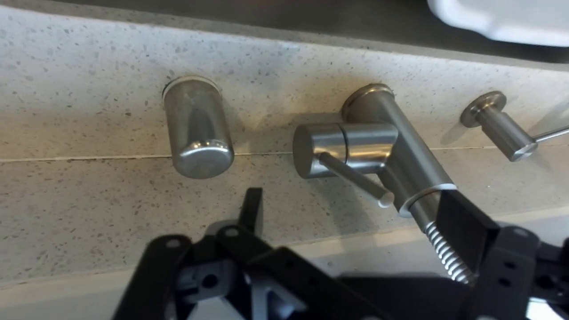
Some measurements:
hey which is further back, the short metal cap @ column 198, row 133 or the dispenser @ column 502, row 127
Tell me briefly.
Farther: the dispenser
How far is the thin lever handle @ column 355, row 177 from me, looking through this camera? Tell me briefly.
Around 0.207 m.
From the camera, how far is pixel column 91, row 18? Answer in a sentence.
Pixel column 91, row 18 sits about 0.198 m away.
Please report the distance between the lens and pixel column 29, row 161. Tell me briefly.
Roughly 0.263 m.
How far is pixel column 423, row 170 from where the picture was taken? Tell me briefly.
Looks like 0.254 m.
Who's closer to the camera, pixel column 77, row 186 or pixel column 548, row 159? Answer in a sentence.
It looks like pixel column 77, row 186 is nearer.
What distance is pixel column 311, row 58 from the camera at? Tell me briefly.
Approximately 0.262 m.
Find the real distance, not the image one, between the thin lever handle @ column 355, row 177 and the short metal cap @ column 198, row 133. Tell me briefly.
Close to 0.108 m.
